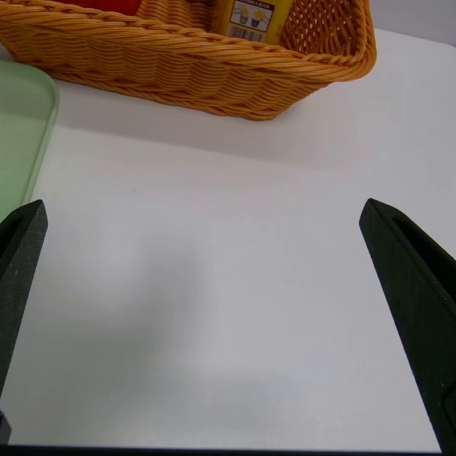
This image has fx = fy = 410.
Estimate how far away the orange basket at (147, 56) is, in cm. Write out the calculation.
Actual size ≈ 26.0 cm
Edge pixels: (15, 59), (375, 59)
Apparent size = 375 - 15 = 360 px
Distance from the camera = focal length * actual size / apparent size = 410 * 26.0 / 360 = 29.6 cm
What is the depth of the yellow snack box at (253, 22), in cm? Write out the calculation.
Actual size ≈ 5.9 cm
Edge pixels: (213, 22), (284, 22)
Apparent size = 284 - 213 = 71 px
Distance from the camera = focal length * actual size / apparent size = 410 * 5.9 / 71 = 34.1 cm
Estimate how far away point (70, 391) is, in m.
0.23
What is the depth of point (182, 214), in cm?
29.4
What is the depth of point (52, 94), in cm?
31.8
